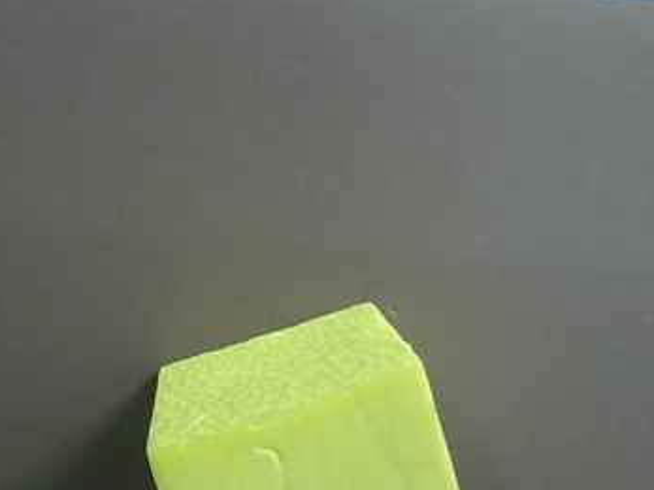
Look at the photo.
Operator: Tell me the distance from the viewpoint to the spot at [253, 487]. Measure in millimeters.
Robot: 182 mm
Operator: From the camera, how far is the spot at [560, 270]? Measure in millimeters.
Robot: 248 mm
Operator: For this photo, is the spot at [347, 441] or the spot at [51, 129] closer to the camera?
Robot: The spot at [347, 441]
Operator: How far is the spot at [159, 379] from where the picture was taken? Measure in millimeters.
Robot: 225 mm
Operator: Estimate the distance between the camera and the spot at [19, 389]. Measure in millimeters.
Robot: 233 mm
